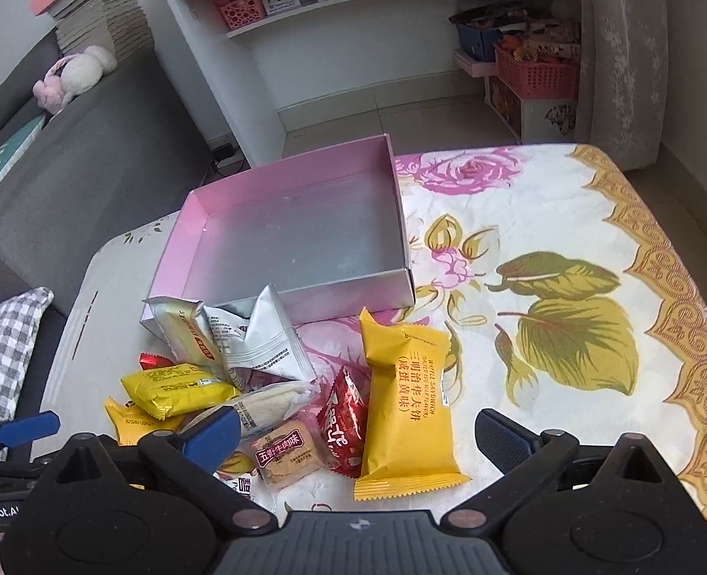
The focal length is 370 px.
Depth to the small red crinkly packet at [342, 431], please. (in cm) 21.3cm.
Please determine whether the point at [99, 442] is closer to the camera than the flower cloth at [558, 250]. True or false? True.
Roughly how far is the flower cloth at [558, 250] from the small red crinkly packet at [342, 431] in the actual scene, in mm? 238mm.
